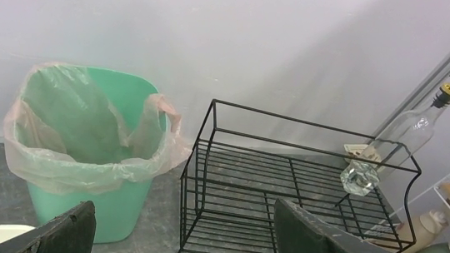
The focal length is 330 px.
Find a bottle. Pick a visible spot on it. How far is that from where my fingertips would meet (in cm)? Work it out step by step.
Where the fingertips would meet: pixel (183, 210), depth: about 14.9 cm
Bottle: pixel (410, 129), depth: about 57.9 cm
Ahead = object depth - fingertip depth = 57.9 - 14.9 = 43.0 cm
Right of the fingertips: about 40.0 cm
Down from the fingertips: about -8.7 cm
Total distance = sqrt(ahead^2 + right^2 + down^2) = sqrt(43.0^2 + 40.0^2 + (-8.7)^2) = 59.4 cm
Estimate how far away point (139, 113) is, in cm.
57.7
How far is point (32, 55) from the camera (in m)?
0.61
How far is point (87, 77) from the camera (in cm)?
54.9
